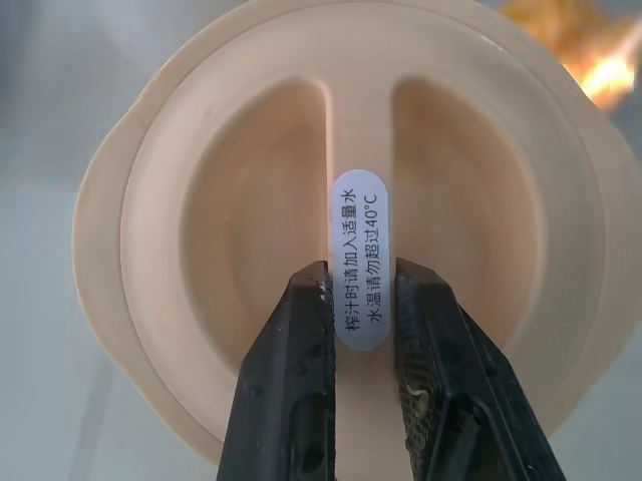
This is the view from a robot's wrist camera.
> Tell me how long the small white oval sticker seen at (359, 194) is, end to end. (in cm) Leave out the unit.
4
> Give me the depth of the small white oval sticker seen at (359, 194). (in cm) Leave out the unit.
9
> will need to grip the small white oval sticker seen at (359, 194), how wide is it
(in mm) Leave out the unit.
12
